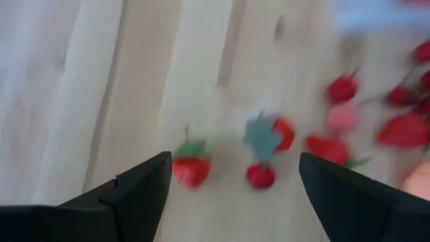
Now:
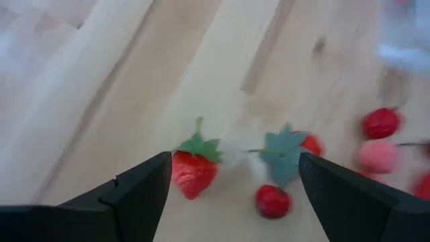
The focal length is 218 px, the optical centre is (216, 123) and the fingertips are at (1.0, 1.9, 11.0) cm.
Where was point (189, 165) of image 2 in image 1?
[187, 167]
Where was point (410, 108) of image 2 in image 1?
[367, 67]
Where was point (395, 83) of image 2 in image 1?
[352, 46]
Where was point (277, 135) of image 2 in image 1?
[255, 122]
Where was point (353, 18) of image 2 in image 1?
out of view
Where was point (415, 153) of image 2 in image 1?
[375, 107]
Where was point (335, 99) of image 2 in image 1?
[300, 76]
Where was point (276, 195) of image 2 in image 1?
[262, 172]
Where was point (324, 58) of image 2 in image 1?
[285, 37]
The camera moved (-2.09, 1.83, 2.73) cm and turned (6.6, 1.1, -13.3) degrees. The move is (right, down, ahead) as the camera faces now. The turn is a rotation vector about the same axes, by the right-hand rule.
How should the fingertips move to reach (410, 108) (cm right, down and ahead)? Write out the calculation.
Match in image 1: (367, 67)
Lens distortion: small
Corrected for the turn = (367, 67) rotated by (-6.6, -1.1, 13.3) degrees = (365, 128)
Shift in x = 365 - 410 = -45 px
Pixels from centre = 365 - 216 = 149 px
Depth = (focal length × move right - pixels from centre × move ahead) / shift = (218 × (-2.09) - 149 × 2.73) / (-45) = (-455.62 - 406.77) / (-45) = -862.39 / (-45) = 19.2 cm
Right of the camera ≈ 17.3 cm
Down from the camera ≈ -1.3 cm
From the fingertips = (right, down, depth) - fingertips = (17.3, -1.3, 19.2) - (1.0, 1.9, 11.0) = (16.3, -3.2, 8.2) cm
Between the fingers? no
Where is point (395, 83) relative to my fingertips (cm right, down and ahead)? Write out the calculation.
Match in image 1: (352, 46)
Lens distortion: small
Corrected for the turn = (352, 46) rotated by (-6.6, -1.1, 13.3) degrees = (354, 105)
Shift in x = 354 - 395 = -41 px
Pixels from centre = 354 - 216 = 138 px
Depth = (focal length × move right - pixels from centre × move ahead) / shift = (218 × (-2.09) - 138 × 2.73) / (-41) = (-455.62 - 376.74) / (-41) = -832.36 / (-41) = 20.3 cm
Right of the camera ≈ 16.9 cm
Down from the camera ≈ -3.8 cm
From the fingertips = (right, down, depth) - fingertips = (16.9, -3.8, 20.3) - (1.0, 1.9, 11.0) = (15.9, -5.7, 9.3) cm
Between the fingers? no
